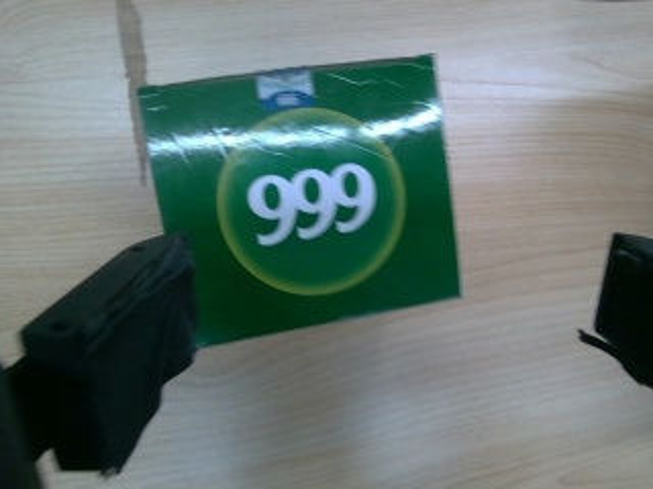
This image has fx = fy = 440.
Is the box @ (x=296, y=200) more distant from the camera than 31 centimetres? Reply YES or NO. NO.
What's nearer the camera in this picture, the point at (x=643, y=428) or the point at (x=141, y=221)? The point at (x=141, y=221).
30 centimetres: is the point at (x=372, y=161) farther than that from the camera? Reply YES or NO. NO.
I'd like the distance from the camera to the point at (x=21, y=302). 19.8 centimetres.
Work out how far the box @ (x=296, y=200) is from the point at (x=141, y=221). 10.1 centimetres.
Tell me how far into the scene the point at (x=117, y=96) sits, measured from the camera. 19.4 centimetres.
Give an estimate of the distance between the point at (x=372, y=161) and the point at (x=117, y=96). 12.6 centimetres.
